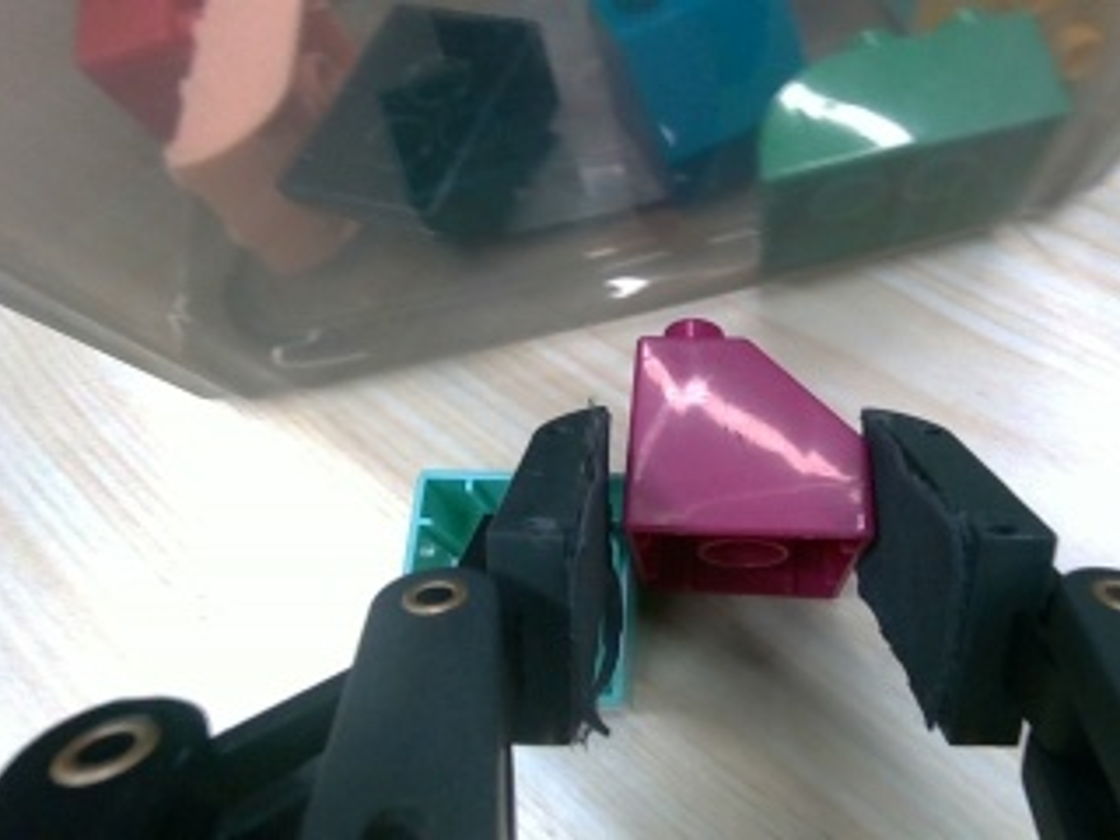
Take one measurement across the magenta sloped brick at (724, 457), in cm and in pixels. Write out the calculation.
True size ≈ 2.8 cm
Endpoints: (629, 453), (866, 464)
Size in pixels = √((866 − 629)² + (464 − 453)²) = 237 px
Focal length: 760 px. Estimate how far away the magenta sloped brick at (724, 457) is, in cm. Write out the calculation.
Depth = focal length × true size ÷ size in pixels = 760 × 2.8 ÷ 237 = 9.0 cm
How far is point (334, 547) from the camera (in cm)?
13.6
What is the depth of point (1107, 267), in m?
0.142
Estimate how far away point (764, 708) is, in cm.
11.7
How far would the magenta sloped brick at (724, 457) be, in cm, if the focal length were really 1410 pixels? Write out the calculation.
Depth = focal length × true size ÷ size in pixels = 1410 × 2.8 ÷ 237 = 16.7 cm
